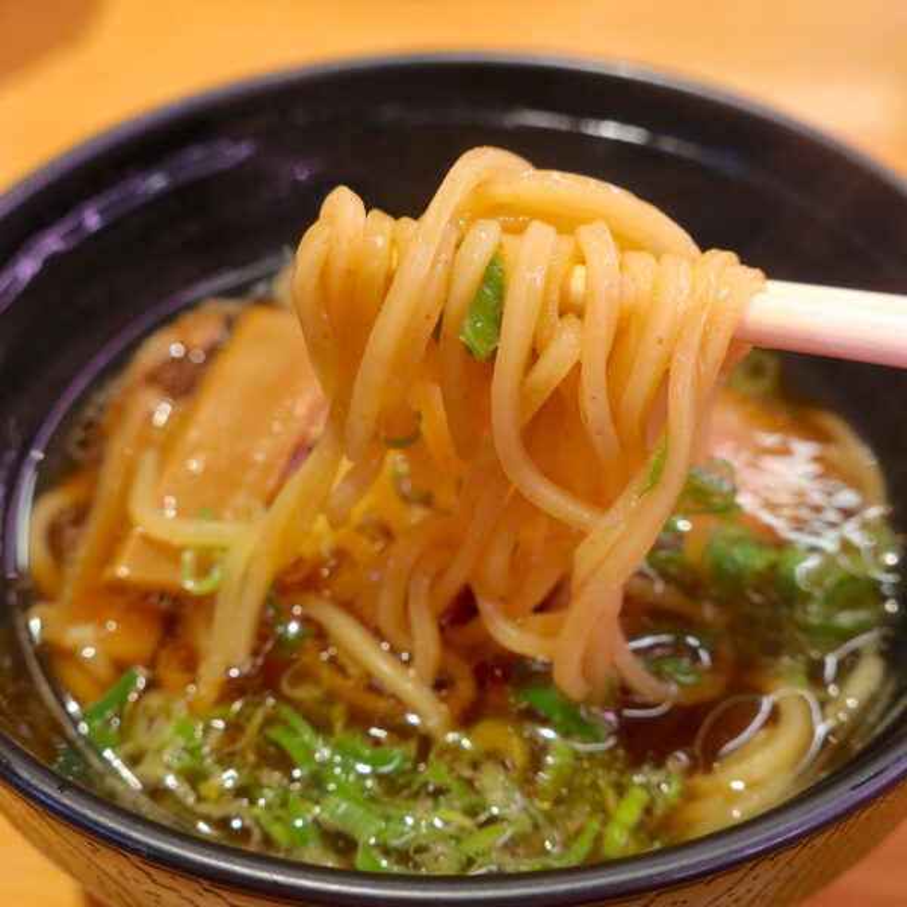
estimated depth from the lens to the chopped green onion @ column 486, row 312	9 inches
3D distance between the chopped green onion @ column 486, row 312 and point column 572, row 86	5 inches
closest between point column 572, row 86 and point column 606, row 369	point column 606, row 369
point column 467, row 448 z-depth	10 inches
